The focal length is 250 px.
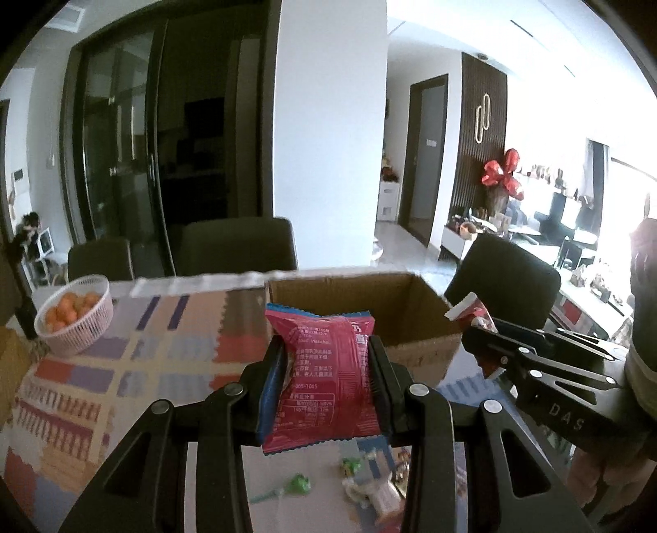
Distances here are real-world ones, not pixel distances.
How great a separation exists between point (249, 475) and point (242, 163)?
4.951 feet

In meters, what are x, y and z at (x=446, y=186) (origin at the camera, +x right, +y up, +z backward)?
(1.279, 0.978, -2.317)

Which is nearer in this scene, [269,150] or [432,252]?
[269,150]

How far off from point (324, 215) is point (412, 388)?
1.398m

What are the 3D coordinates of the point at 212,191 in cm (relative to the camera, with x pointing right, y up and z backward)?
(-72.8, 56.5, -144.8)

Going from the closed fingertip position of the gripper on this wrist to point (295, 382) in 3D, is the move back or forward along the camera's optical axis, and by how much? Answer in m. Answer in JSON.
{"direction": "back", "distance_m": 0.036}

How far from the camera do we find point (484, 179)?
2080 millimetres

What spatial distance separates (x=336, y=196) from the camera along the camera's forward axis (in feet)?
4.501

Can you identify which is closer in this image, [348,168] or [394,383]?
[394,383]

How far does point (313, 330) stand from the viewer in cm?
11.1

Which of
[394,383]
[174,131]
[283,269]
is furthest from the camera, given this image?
[174,131]

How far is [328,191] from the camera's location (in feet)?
4.431

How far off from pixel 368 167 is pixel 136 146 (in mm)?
1441

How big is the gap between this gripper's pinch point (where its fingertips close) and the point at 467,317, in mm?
102

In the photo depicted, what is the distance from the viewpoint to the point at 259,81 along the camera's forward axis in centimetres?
101.6

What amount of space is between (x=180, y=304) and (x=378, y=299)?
454 millimetres

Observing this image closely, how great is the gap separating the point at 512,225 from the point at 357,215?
8.256 ft

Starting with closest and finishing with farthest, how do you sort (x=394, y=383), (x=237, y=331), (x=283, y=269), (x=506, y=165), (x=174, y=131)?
(x=394, y=383)
(x=237, y=331)
(x=283, y=269)
(x=174, y=131)
(x=506, y=165)

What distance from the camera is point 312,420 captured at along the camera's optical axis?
3.57 inches

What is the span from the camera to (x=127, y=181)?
46.03 inches

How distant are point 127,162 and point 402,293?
1734 mm

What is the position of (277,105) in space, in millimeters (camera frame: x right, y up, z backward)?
(-245, 891, -1057)

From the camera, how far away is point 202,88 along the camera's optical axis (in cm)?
107.5

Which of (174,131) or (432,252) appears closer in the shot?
(174,131)

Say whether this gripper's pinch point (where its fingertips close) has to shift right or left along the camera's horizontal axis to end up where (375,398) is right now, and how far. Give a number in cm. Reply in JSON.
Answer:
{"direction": "right", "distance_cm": 1.9}

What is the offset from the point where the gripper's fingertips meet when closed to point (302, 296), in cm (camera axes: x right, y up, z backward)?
(-3.3, 1.0, -23.5)

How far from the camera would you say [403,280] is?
0.387 m
